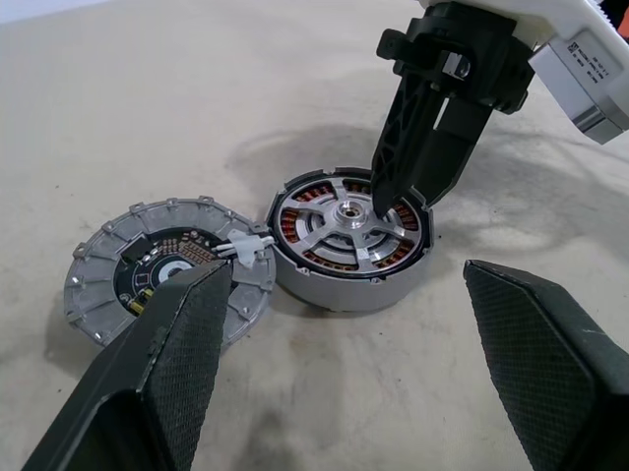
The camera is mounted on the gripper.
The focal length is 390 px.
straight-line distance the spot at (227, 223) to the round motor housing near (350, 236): 61 mm
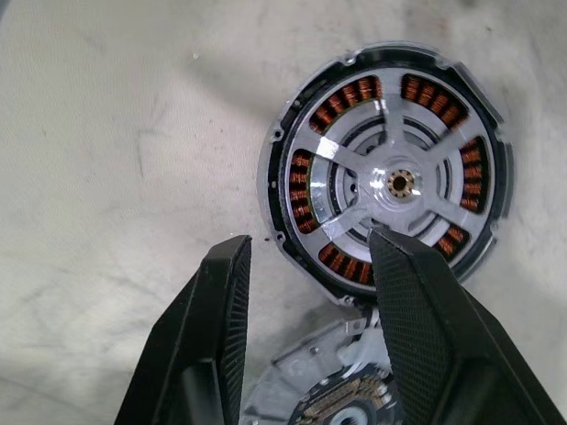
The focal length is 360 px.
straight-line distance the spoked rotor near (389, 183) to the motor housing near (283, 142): 42 mm
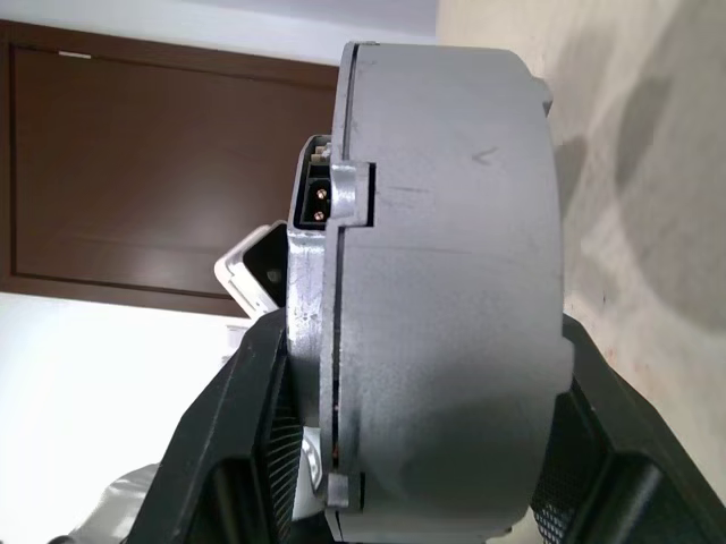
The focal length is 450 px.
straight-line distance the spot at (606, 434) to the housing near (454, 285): 29 mm
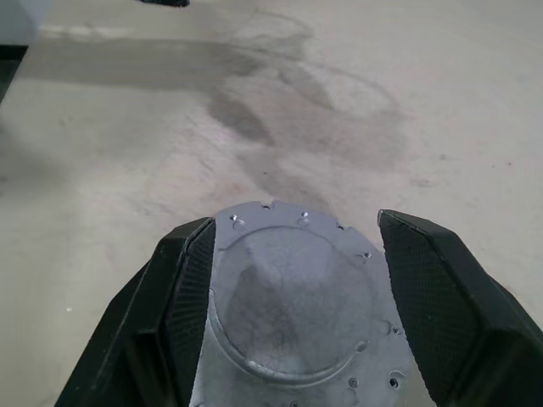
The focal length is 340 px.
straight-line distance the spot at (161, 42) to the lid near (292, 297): 219 mm
